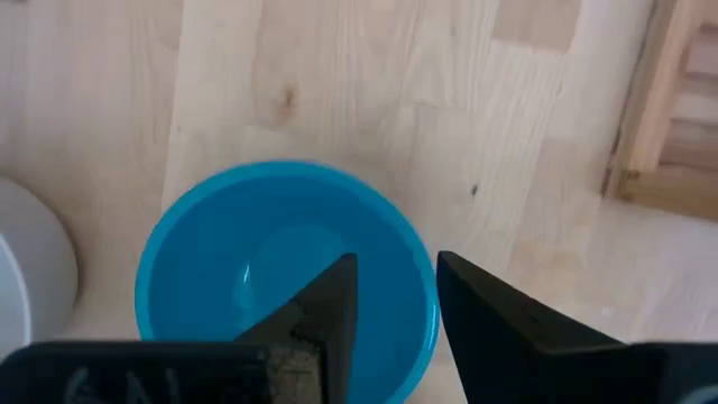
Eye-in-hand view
**Which half of the photo would a careless crop have to discard to lose the part of the white bowl located at (38, 264), left or right? Answer in JSON.**
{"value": "left"}

**Pushed sideways the short way to the frame's border, which border does the white bowl located at (38, 264) hit, right or left? Answer in JSON.**
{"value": "left"}

